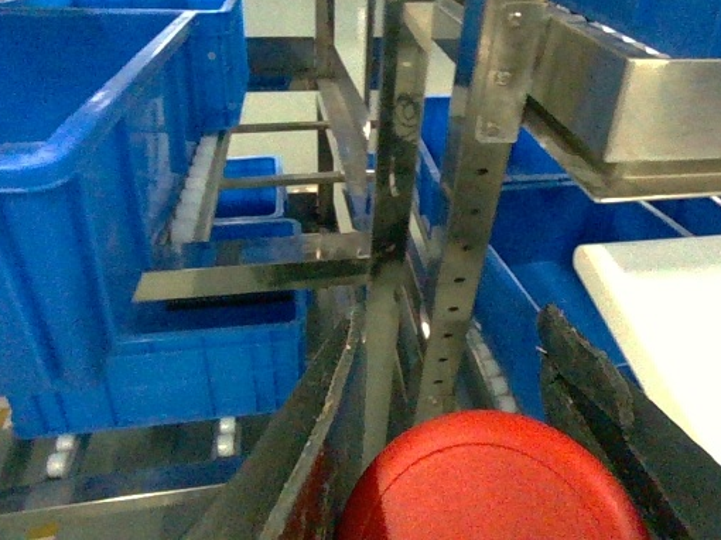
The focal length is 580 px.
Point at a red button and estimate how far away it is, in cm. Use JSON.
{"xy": [492, 484], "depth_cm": 6.7}
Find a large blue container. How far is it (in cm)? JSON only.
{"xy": [48, 187], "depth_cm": 31.0}
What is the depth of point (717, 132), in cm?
39.4
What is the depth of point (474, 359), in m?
0.79
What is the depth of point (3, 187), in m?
0.30
